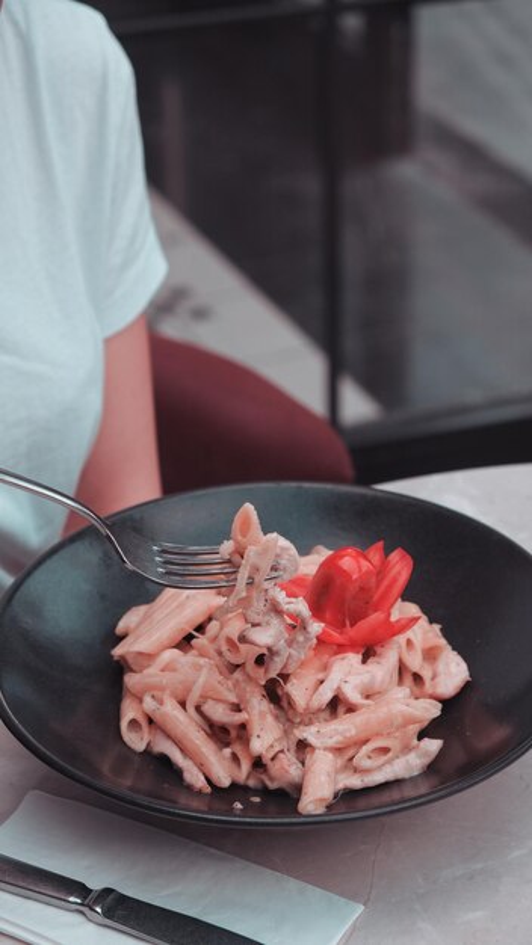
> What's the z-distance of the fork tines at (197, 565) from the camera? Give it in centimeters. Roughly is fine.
Roughly 115 centimeters from the viewpoint.
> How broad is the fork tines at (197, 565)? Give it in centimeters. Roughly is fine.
About 2 centimeters across.
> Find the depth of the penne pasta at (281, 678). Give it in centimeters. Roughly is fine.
110 centimeters.
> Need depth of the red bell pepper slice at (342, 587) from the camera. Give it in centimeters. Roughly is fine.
Roughly 112 centimeters.
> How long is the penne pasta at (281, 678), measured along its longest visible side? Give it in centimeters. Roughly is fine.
I'd guess 15 centimeters.
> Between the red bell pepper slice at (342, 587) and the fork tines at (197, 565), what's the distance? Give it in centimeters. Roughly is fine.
Close to 7 centimeters.
